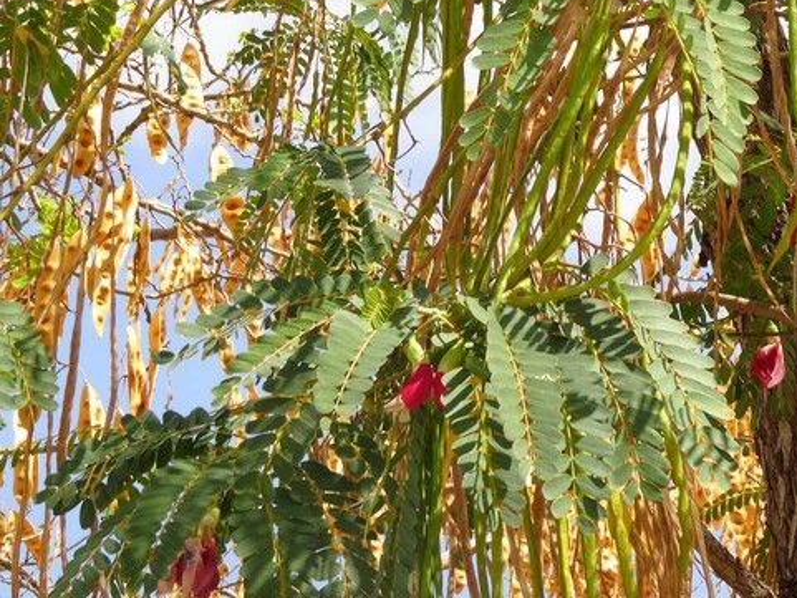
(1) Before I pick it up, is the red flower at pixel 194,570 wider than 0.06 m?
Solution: no
